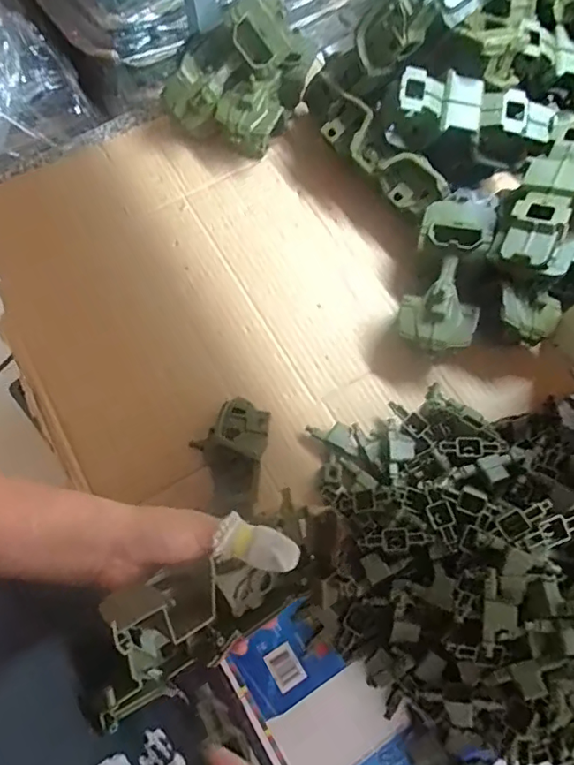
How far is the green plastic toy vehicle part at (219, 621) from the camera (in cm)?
31.8
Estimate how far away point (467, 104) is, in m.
0.55
